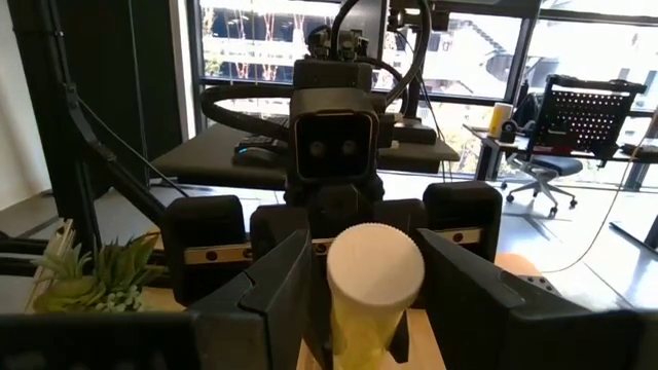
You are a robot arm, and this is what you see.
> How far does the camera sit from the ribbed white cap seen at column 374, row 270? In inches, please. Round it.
Roughly 3 in
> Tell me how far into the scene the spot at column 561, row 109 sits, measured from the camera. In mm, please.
Roughly 1867 mm
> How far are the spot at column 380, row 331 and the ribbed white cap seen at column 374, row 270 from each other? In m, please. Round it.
Roughly 0.02 m
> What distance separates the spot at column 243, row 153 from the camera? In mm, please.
Roughly 882 mm
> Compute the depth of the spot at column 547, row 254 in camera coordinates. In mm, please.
Roughly 2369 mm
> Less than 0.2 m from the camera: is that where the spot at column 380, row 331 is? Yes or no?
Yes
